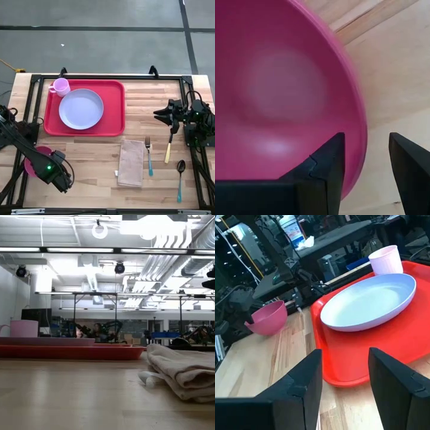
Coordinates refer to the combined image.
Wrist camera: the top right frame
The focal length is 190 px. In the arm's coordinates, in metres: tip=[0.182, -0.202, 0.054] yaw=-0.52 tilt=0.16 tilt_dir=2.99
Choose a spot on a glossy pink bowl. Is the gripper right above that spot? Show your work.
Glossy pink bowl: pixel (255, 95)
Where the gripper would land: (374, 101)
Error right in the picture ≈ -0.113 m
Error up in the picture ≈ 0.001 m
Picture right, in the arm's axes = (cos(yaw), sin(yaw)) = (cos(-0.52), sin(-0.52)) = (0.868, -0.497)
Picture up, in the arm's axes = (-sin(yaw), cos(yaw)) = (0.497, 0.868)
Move = error right × picture right + error up × picture up = -0.113 × (0.868, -0.497) + 0.001 × (0.497, 0.868) = (-0.098, 0.057) m
Target = tip + move = (0.182, -0.202) + (-0.098, 0.057) = (0.084, -0.145) m
Length of the move = √((-0.098)² + 0.057²) = 0.113 m
Lined up (within 0.02 m)? 0.113 ≥ 0.02, so no
